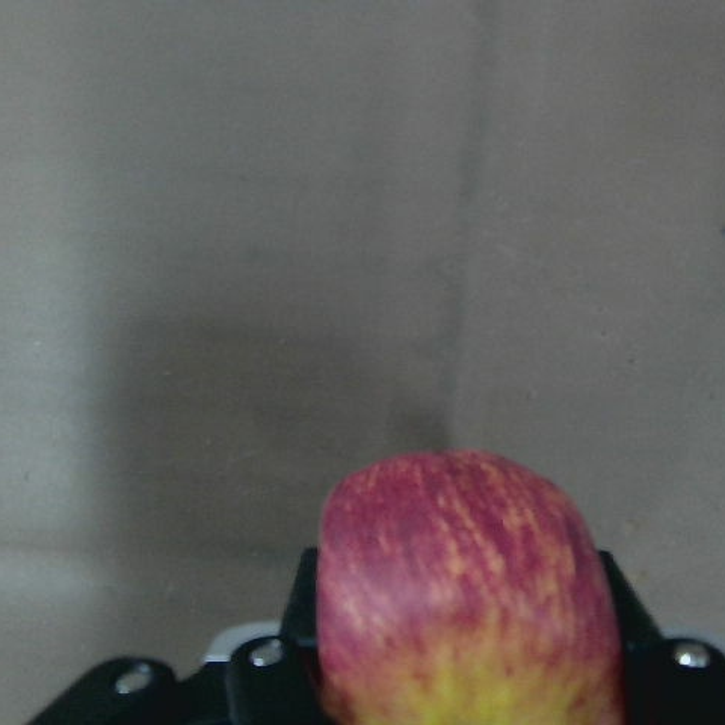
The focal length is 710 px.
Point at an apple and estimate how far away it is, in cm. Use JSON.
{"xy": [465, 612], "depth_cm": 10.8}
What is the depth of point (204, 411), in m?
0.189
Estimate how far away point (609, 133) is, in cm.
16.9
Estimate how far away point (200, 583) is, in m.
0.201
